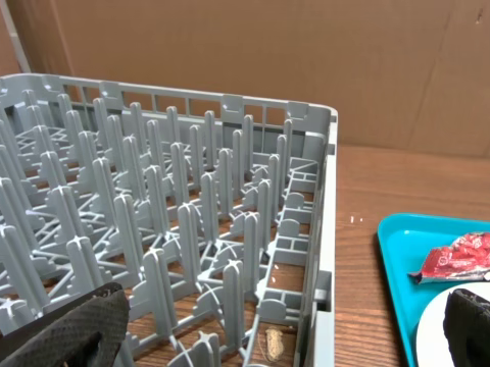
TCP to the red wrapper along tool axis:
20.5 centimetres
the red wrapper side relative to gripper (left/right):
right
